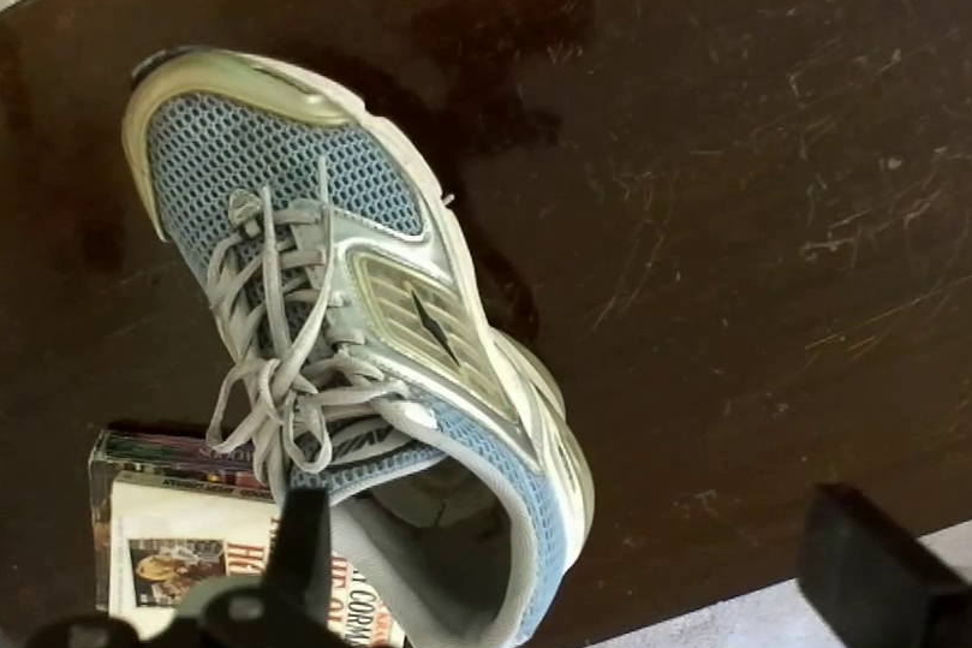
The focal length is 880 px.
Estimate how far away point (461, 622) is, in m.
0.327
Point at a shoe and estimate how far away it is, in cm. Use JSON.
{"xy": [409, 410], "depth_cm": 28.3}
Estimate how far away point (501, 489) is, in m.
0.305
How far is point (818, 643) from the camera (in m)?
1.564
